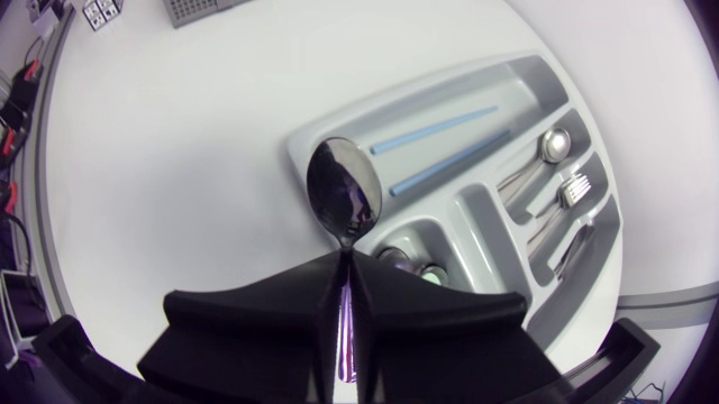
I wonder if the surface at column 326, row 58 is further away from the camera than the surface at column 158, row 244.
Yes

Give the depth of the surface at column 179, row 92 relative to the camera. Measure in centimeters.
19.7 centimeters

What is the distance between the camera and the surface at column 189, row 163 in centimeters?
18.5 centimeters

